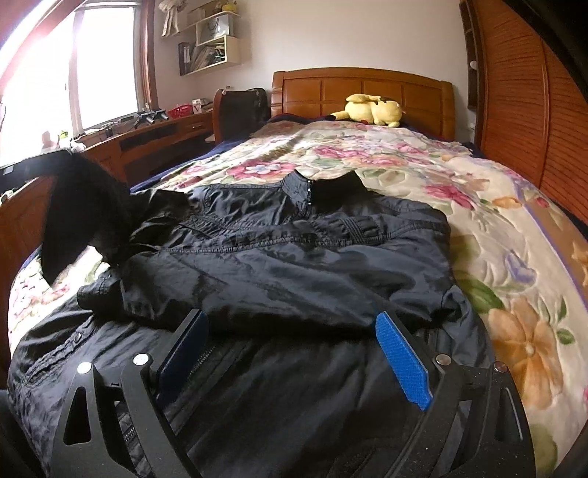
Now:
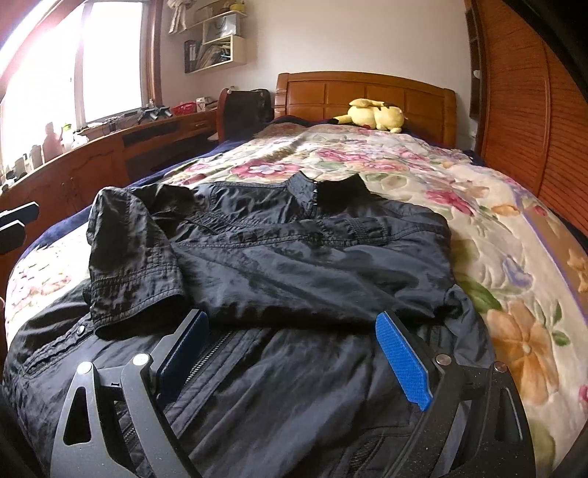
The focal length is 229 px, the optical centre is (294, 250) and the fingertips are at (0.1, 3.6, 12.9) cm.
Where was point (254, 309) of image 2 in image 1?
[245, 315]
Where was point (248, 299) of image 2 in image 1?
[239, 305]
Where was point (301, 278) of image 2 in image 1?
[294, 282]
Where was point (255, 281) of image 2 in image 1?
[247, 286]
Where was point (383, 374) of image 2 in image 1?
[376, 381]
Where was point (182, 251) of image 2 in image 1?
[175, 258]
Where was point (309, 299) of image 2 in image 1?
[301, 304]
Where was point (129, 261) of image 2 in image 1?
[124, 268]
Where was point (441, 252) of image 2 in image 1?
[440, 250]
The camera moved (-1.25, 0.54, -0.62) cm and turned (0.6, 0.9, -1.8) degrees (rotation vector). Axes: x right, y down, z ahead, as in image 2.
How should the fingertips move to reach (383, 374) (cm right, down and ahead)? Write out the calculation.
In image 1: (376, 381)
Lens distortion: too large to triangulate
Depth ~ 14.1 cm
Right of the camera ~ 6.5 cm
Down from the camera ~ 9.2 cm
From the fingertips = (right, down, depth) - fingertips = (6.5, 9.2, 14.1) - (0.1, 3.6, 12.9) = (6.4, 5.6, 1.2) cm
Would closing now pinch that exact spot? no
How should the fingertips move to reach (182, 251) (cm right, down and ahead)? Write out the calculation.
In image 1: (175, 258)
Lens distortion: too large to triangulate
Depth ~ 25.6 cm
Right of the camera ~ -13.7 cm
Down from the camera ~ 0.2 cm
From the fingertips = (right, down, depth) - fingertips = (-13.7, 0.2, 25.6) - (0.1, 3.6, 12.9) = (-13.8, -3.4, 12.7) cm
Would closing now pinch that exact spot? no
